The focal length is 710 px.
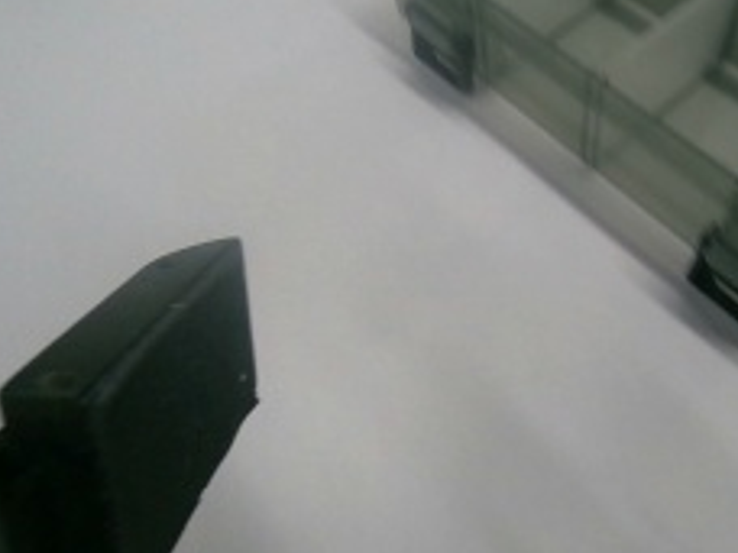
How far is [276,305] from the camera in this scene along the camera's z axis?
0.691 ft

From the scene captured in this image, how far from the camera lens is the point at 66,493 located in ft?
0.23

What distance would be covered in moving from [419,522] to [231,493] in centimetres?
4.9

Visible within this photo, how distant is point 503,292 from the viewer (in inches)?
7.75

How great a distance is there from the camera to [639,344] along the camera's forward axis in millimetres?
181

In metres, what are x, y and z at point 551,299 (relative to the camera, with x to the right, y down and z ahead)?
(0.052, 0.006, 0.193)

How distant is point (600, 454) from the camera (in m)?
0.17

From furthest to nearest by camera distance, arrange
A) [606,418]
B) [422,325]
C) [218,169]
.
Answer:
[218,169] → [422,325] → [606,418]

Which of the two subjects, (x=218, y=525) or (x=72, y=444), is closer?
(x=72, y=444)

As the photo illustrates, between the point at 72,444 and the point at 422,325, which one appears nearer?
the point at 72,444

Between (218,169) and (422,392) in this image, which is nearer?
(422,392)

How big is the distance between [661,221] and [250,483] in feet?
0.43

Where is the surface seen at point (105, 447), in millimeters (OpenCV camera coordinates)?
(-23, 15, 68)

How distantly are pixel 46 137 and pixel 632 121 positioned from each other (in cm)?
19.7

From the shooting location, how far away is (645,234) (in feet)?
0.64

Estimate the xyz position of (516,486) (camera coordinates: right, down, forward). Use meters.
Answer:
(0.037, 0.052, 0.173)

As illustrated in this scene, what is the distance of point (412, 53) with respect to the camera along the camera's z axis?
0.805 feet

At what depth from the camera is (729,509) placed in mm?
159

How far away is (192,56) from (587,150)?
5.87 inches

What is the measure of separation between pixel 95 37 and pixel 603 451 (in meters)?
0.23

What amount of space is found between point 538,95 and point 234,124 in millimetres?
104

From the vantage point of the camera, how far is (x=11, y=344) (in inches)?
8.76

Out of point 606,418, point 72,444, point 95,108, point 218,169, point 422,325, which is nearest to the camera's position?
point 72,444
